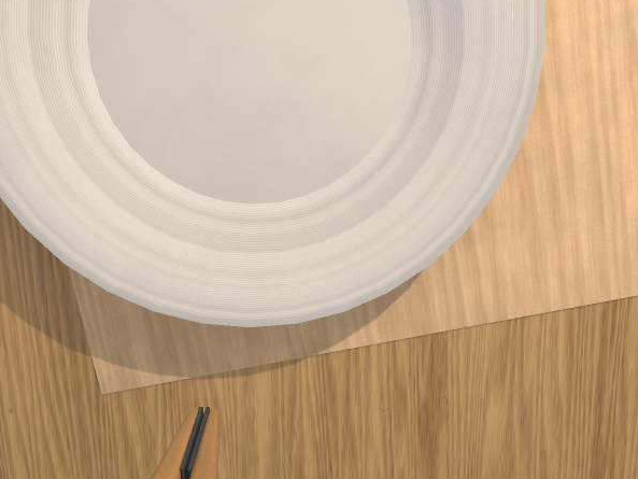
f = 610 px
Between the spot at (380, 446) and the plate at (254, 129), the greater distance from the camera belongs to the spot at (380, 446).
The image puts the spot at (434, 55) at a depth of 9.5 in.
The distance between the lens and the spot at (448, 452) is 11.4 in.
